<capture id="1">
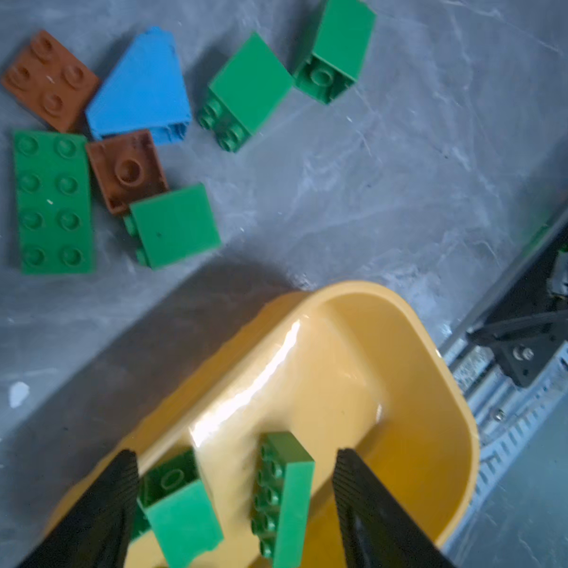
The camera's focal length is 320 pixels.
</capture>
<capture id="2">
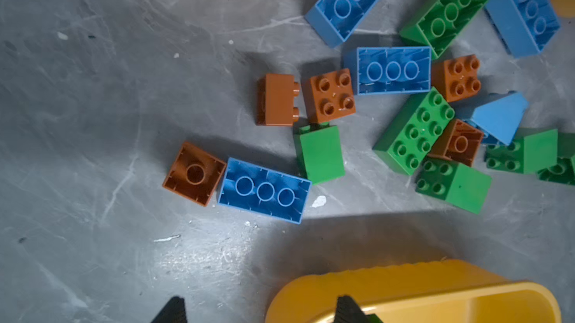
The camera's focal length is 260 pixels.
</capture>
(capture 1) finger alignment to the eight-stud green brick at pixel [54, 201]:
Left 8.8 centimeters; up 5.3 centimeters.
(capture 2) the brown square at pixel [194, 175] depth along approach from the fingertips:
9.5 centimeters.
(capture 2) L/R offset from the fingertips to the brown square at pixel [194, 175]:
Left 4.6 centimeters.
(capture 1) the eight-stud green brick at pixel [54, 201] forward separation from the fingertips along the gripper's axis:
9.5 centimeters.
